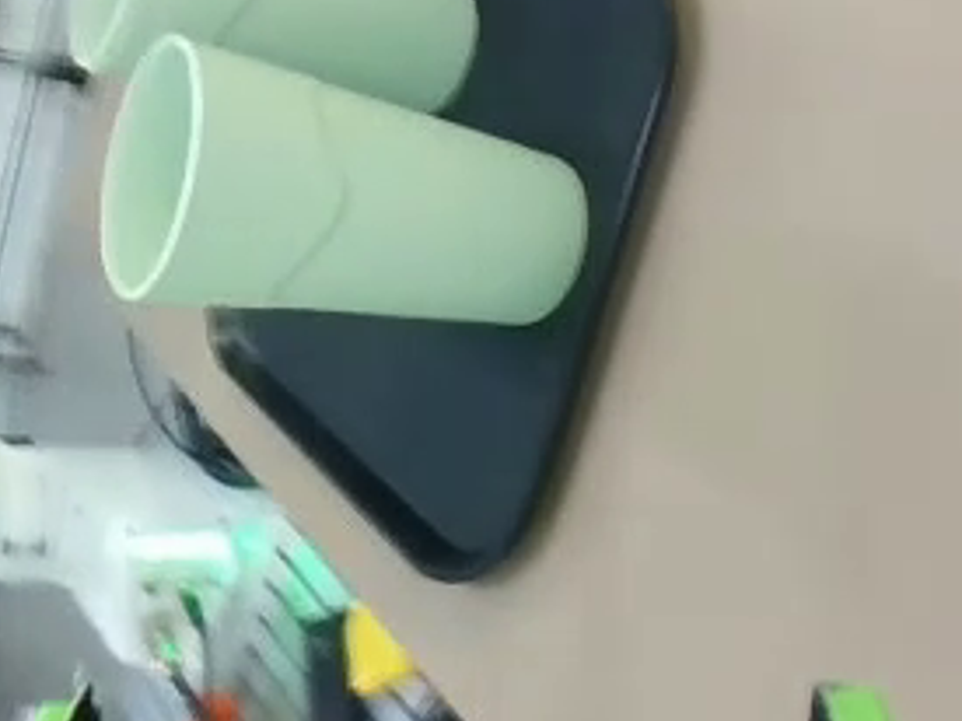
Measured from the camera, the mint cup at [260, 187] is 0.378 metres away.
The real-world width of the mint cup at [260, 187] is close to 0.070 metres.
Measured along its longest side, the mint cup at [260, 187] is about 0.172 metres.
